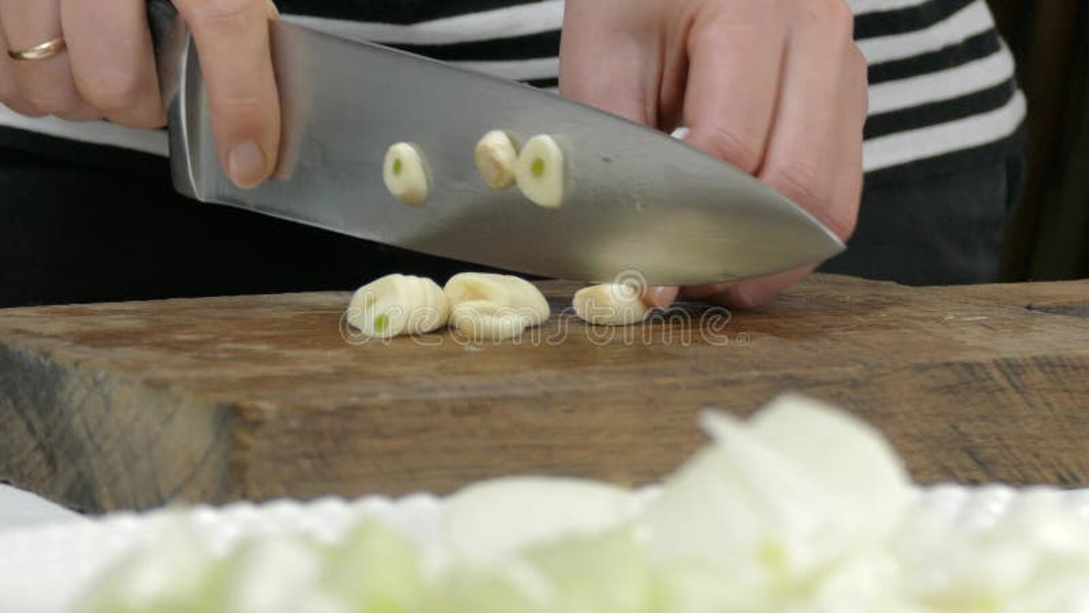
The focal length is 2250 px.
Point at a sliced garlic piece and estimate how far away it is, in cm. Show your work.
Pixel: (500, 293)
Edge pixels: (448, 281), (547, 305)
Size in the image = √((547 - 448)² + (305 - 281)²) = 102 px
Physical size ≈ 2.4 cm
Distance from the camera = focal length · physical size / size in the image = 2250 · 2.4 / 102 = 52.9 cm
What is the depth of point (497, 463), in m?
0.45
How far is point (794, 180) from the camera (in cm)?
55.3
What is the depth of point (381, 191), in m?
0.56
